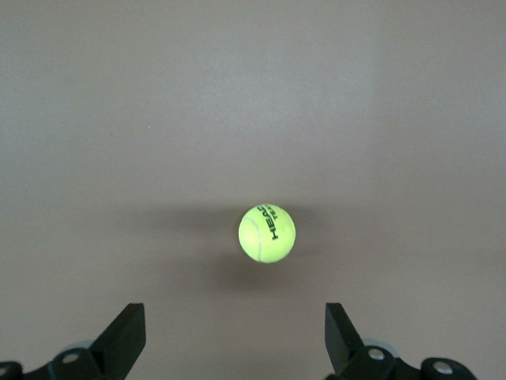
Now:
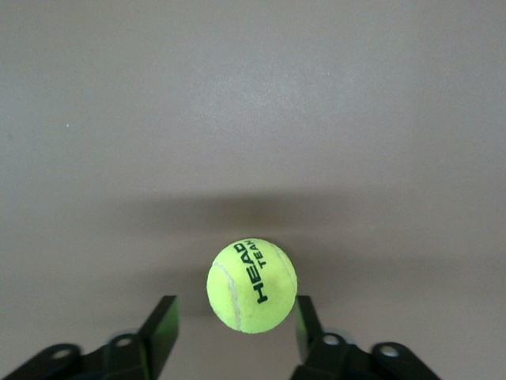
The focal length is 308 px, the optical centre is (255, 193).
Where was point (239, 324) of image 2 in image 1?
[260, 254]
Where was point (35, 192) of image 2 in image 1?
[124, 170]
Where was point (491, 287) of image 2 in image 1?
[421, 244]
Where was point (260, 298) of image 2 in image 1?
[274, 236]
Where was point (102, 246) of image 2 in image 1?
[166, 208]
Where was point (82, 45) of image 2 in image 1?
[162, 76]
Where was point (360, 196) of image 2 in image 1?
[337, 181]
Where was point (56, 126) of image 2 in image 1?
[141, 127]
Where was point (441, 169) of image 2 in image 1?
[390, 165]
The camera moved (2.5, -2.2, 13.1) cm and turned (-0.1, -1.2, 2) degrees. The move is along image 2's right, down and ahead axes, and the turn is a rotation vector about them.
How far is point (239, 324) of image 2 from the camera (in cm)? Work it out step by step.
In image 1: (260, 254)
Lens distortion: small
Without the rotation = (260, 254) rotated by (0.1, 1.2, -2) degrees = (269, 253)
Disparity in y = 253 − 324 = -71 px
Pixels from centre = 253 − 193 = 60 px
Depth = (focal length × move down − pixels from centre × move ahead) ÷ disparity = (308 × (-2.2) − 60 × 13.1) ÷ (-71) = (-677.6 − 786) ÷ (-71) = -1463.6 ÷ (-71) = 20.6 cm
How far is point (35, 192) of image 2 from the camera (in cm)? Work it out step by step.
In image 1: (124, 170)
Lens distortion: small
Without the rotation = (124, 170) rotated by (0.1, 1.2, -2) degrees = (131, 174)
Disparity in x = 131 − 35 = 96 px
Pixels from centre = 131 − 255 = -124 px
Depth = (focal length × move right − pixels from centre × move ahead) ÷ disparity = (308 × 2.5 − (-124) × 13.1) ÷ 96 = (770 − (-1624.4)) ÷ 96 = 2394.4 ÷ 96 = 24.9 cm
